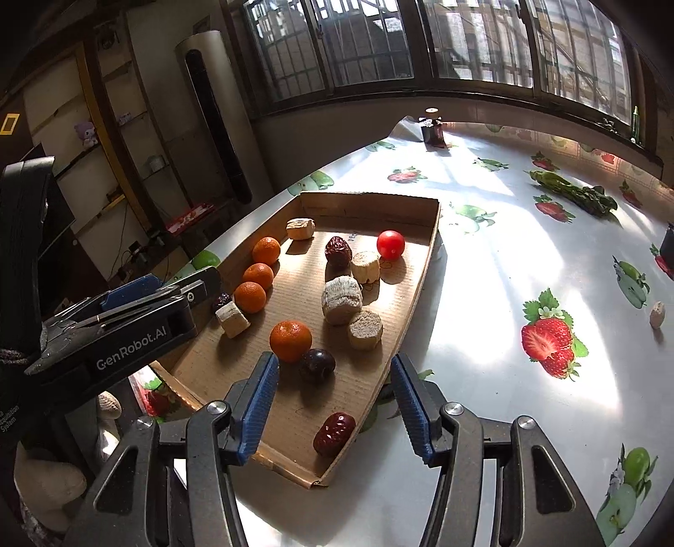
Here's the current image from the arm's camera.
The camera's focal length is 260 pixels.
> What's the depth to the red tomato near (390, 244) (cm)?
It's about 24.9 cm away.
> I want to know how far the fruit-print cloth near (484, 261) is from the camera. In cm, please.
Depth: 23.7 cm.
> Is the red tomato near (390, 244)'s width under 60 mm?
yep
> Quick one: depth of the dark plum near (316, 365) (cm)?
Roughly 17.6 cm from the viewpoint.
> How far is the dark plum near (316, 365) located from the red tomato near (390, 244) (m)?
0.140 m
